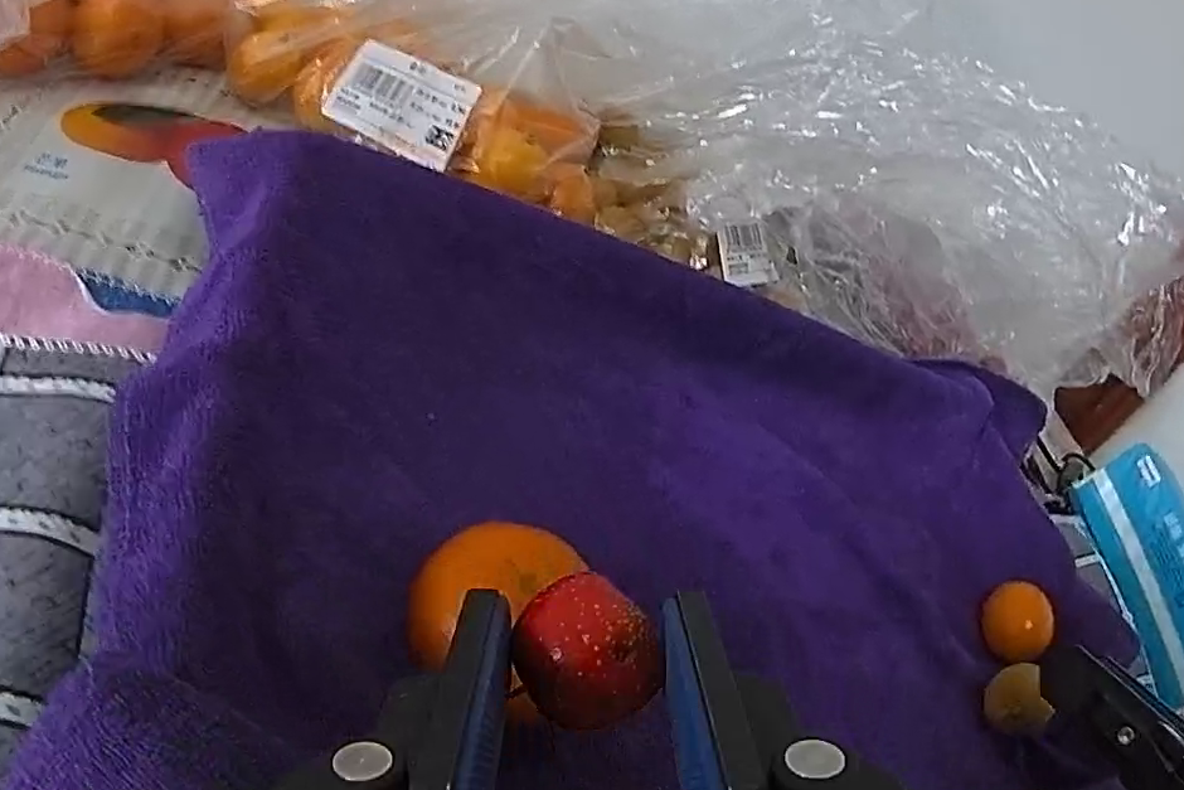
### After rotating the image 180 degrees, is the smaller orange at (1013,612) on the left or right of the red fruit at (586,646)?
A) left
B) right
A)

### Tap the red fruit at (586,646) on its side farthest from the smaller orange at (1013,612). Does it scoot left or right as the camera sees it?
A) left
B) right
B)

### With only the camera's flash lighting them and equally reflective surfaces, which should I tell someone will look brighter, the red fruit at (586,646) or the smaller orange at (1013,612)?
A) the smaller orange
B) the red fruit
B)

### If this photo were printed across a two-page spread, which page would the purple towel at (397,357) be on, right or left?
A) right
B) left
B)

